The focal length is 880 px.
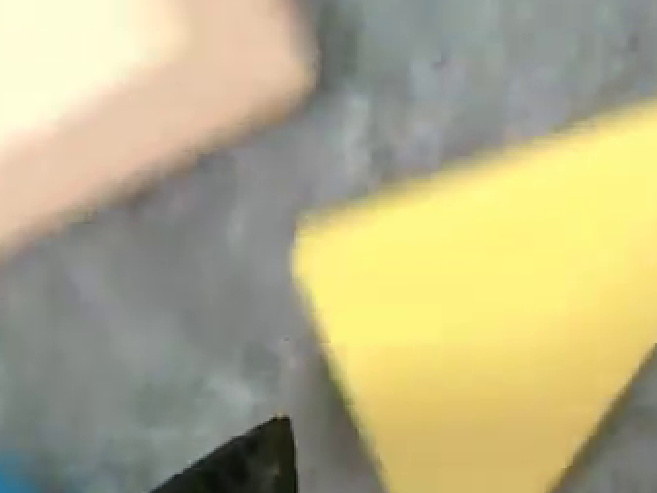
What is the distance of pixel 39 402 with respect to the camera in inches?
5.14

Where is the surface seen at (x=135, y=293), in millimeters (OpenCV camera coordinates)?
(-27, 7, 124)

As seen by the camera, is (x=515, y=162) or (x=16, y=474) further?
(x=16, y=474)

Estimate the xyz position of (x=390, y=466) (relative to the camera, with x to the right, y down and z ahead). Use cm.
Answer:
(0.9, 3.3, 12.7)

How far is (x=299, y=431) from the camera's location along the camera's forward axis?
130mm

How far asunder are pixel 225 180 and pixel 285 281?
16 mm

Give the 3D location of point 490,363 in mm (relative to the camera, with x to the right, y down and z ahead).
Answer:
(23, 16, 121)

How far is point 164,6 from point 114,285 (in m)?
0.04

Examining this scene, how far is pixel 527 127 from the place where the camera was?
11.4 centimetres

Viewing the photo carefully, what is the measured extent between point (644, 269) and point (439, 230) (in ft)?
0.09

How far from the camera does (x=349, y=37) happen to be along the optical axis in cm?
11.1

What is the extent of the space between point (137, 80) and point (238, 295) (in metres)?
0.03

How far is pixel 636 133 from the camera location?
0.11m

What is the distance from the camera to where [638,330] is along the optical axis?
11.8 cm

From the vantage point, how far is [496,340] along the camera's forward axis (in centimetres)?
12.0

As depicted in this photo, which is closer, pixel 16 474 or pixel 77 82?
pixel 77 82

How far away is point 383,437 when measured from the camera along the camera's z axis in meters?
0.13

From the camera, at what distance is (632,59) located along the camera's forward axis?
0.11 metres

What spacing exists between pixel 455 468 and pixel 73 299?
60 mm

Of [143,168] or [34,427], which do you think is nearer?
[143,168]

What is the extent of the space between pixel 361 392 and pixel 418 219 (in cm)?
2.7
